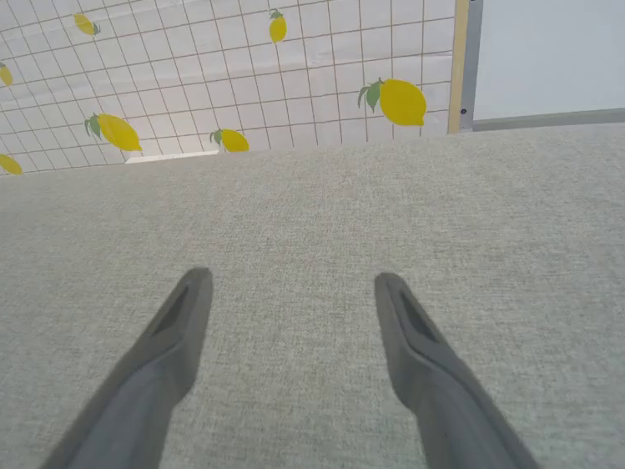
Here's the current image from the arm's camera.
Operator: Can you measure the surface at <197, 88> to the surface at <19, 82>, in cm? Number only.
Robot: 40.7
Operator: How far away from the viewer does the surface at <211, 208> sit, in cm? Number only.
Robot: 23.8
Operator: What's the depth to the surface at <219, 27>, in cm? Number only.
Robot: 72.6
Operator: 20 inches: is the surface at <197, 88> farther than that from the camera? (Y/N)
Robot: Y
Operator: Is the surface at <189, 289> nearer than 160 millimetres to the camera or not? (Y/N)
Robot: Y
